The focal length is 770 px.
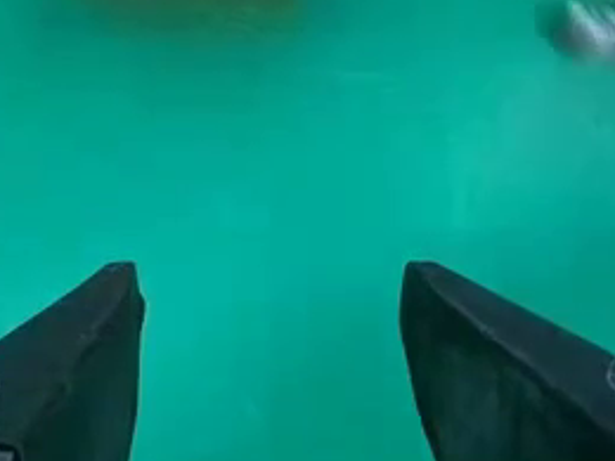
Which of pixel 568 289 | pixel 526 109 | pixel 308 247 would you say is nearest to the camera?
pixel 308 247

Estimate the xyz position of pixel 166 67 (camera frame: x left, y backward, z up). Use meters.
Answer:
(0.044, -0.230, 0.050)

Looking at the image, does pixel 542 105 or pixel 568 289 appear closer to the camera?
pixel 568 289

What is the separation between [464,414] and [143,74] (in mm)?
165

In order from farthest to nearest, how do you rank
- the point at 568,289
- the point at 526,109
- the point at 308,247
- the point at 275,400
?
the point at 526,109 → the point at 568,289 → the point at 308,247 → the point at 275,400

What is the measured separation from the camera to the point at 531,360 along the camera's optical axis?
7.9 centimetres

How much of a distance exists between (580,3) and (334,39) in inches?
5.14

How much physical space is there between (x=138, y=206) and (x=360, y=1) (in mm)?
128

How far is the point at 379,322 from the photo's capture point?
224 millimetres

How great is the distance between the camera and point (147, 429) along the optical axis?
18.1 cm

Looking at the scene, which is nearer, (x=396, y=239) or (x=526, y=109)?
(x=396, y=239)

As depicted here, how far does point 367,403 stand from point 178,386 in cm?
5.2

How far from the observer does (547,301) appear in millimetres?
253

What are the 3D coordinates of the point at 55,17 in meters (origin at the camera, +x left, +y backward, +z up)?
(0.076, -0.220, 0.064)

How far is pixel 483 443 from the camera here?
0.285 feet

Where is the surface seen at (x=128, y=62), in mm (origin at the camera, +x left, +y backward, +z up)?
(54, -225, 51)

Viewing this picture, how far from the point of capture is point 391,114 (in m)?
0.262

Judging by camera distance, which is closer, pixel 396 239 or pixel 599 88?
pixel 396 239

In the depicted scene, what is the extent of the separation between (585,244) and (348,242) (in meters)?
0.091

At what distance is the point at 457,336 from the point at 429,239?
0.508 feet

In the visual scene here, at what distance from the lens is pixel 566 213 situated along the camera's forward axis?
0.276 metres

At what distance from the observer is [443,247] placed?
246 mm

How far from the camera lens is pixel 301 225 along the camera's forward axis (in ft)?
0.742
